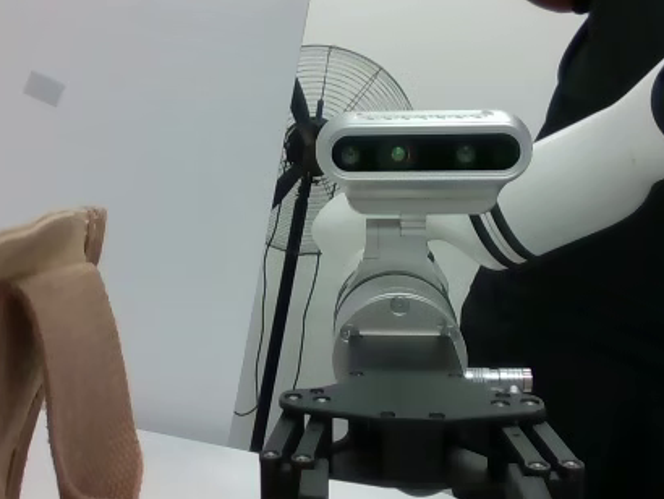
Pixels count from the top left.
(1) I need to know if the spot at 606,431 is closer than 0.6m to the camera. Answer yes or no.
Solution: No
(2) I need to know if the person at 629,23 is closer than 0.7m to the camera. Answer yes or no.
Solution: No
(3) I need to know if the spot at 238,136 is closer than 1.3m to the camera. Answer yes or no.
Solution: Yes
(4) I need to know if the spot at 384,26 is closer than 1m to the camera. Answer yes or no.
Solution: No
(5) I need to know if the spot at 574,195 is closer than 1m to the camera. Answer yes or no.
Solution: Yes
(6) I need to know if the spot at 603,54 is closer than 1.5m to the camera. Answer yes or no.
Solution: Yes
